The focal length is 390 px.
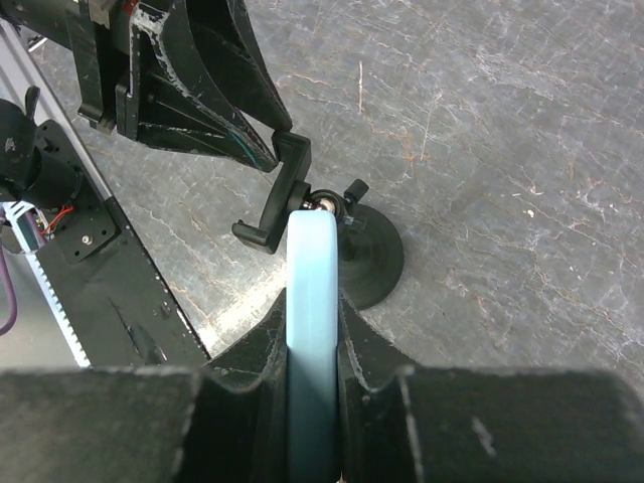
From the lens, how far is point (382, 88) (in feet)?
1.478

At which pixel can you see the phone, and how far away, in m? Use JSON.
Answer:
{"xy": [313, 252], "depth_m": 0.095}

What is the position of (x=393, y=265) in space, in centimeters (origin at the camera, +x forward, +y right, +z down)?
(39.9, 7.5, 2.3)

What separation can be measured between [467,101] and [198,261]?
346mm

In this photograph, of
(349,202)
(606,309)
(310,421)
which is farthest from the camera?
(606,309)

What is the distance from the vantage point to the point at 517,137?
16.20 inches

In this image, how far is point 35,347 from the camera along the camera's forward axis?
0.446 metres

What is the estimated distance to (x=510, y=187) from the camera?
0.401 meters

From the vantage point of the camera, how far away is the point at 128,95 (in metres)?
0.177

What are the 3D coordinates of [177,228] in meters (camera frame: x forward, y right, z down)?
(0.453, -0.165, -0.015)

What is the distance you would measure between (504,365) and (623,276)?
14.0 cm

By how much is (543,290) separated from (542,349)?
5.6 cm

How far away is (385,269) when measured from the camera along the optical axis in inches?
15.73

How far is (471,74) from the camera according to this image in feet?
1.431

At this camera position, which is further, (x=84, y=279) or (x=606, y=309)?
(x=84, y=279)

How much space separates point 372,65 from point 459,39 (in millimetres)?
102

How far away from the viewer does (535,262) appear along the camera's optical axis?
38.1cm

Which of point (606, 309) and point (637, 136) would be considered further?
point (637, 136)
